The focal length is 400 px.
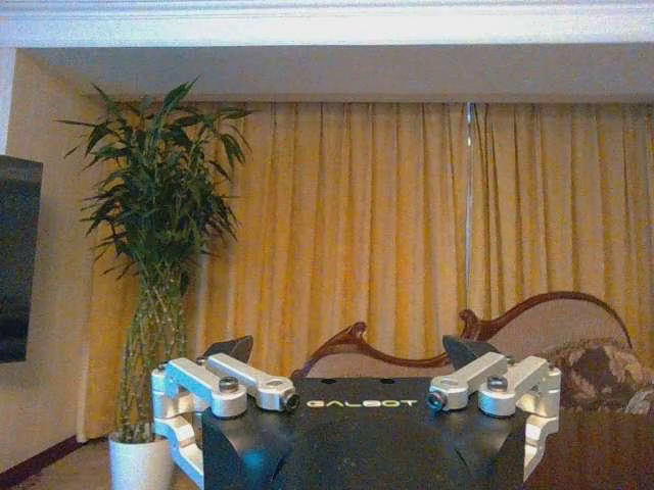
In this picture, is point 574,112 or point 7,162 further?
point 574,112

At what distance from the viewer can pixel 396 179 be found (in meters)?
2.704

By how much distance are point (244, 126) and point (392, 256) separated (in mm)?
1359

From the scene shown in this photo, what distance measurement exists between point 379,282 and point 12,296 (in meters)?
1.957

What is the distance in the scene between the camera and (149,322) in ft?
6.564

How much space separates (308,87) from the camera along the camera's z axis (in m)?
2.477

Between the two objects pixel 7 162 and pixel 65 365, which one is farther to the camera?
pixel 65 365

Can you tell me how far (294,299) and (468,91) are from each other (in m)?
1.712

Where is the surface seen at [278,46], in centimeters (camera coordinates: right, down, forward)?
(-25.6, -102.9, 202.1)

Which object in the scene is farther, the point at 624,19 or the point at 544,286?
the point at 544,286

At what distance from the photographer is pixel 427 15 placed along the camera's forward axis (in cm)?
196.8

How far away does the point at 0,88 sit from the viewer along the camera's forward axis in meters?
2.065

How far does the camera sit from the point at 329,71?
7.465 ft

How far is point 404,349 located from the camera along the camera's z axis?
2.613m

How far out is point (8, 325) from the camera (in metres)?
1.814

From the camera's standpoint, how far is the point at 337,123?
2771 mm

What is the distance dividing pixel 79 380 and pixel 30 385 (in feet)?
1.313

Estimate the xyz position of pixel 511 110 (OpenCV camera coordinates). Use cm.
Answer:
(124.8, -95.6, 274.2)

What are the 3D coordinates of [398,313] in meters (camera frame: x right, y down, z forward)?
(0.449, 0.417, 2.630)

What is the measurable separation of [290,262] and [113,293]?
1.220 metres

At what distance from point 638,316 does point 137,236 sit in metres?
3.033
